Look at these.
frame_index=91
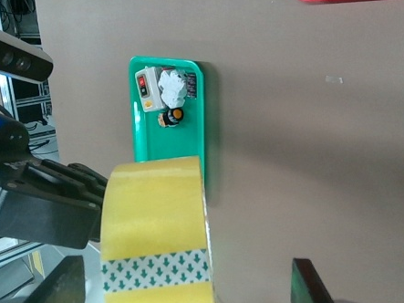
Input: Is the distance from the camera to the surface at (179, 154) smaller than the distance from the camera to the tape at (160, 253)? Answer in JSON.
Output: {"estimate": false}
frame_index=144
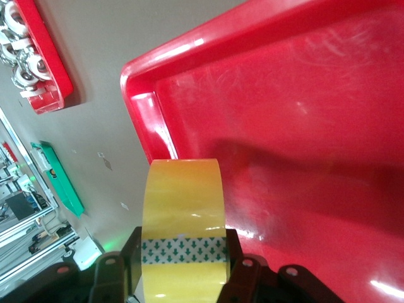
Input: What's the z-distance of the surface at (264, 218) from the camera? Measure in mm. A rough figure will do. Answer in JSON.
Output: {"estimate_mm": 236}
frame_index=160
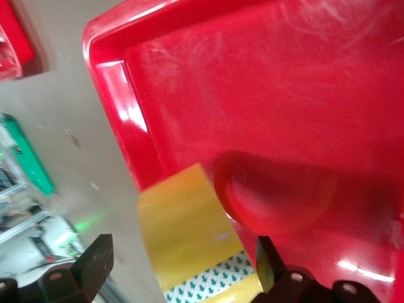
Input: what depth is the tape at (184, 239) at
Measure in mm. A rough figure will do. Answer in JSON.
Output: {"estimate_mm": 154}
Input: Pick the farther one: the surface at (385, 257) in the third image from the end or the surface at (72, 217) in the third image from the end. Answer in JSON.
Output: {"estimate": "surface at (385, 257) in the third image from the end"}
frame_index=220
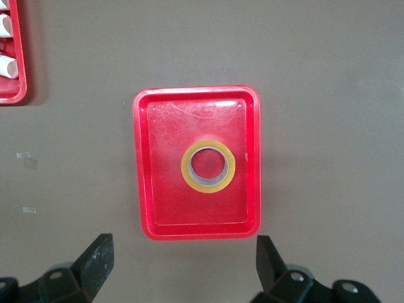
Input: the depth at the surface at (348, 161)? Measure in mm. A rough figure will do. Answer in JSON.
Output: {"estimate_mm": 548}
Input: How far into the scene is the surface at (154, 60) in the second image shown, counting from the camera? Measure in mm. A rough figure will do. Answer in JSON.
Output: {"estimate_mm": 204}
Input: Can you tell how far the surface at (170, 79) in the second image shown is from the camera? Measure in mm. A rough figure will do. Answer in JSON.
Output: {"estimate_mm": 240}
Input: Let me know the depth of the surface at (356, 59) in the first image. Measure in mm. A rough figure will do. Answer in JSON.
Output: {"estimate_mm": 516}
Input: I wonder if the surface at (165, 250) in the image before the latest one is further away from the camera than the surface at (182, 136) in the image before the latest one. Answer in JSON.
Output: {"estimate": false}
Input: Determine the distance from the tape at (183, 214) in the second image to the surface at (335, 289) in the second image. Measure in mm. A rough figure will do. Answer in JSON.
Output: {"estimate_mm": 166}
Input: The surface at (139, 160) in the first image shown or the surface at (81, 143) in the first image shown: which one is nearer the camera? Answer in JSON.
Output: {"estimate": "surface at (139, 160) in the first image shown"}
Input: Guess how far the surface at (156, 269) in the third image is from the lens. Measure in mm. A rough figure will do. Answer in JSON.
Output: {"estimate_mm": 150}
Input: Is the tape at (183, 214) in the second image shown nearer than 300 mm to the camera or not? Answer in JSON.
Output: {"estimate": true}
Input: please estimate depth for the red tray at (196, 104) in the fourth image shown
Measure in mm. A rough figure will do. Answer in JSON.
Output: {"estimate_mm": 536}
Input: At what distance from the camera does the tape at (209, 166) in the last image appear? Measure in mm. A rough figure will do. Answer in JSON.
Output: {"estimate_mm": 554}
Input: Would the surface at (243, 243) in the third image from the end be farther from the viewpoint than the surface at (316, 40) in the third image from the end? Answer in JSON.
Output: {"estimate": true}
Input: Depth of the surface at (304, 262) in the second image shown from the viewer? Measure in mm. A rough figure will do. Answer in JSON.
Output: {"estimate_mm": 223}
